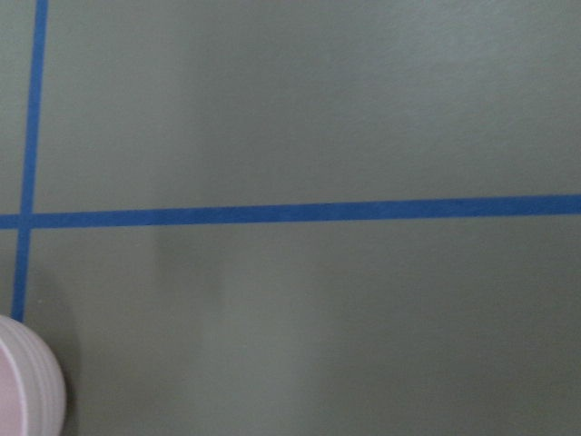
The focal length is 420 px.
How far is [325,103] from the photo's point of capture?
245 mm

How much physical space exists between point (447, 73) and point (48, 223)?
26.3cm

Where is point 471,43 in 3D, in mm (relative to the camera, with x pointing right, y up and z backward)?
(100, 96, -231)

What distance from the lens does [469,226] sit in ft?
0.728

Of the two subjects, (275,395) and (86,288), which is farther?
(86,288)

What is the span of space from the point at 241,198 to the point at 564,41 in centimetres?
19.5

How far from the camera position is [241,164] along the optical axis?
25.1 cm

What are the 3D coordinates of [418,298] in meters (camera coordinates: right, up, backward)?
(0.068, -0.044, -0.224)

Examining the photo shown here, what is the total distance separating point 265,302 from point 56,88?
0.203 meters

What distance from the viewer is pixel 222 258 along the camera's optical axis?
0.248m

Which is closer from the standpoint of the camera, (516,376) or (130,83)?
(516,376)

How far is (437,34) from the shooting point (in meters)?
0.235

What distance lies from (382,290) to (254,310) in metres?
0.073

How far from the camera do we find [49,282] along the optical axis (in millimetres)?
270

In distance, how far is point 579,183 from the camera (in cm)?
21.3

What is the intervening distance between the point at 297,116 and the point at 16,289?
0.703ft

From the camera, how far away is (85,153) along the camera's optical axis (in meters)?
0.274

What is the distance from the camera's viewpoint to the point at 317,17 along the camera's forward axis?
251 mm

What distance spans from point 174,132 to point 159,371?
0.477ft

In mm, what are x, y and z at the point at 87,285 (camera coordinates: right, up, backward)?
(-128, -44, -264)
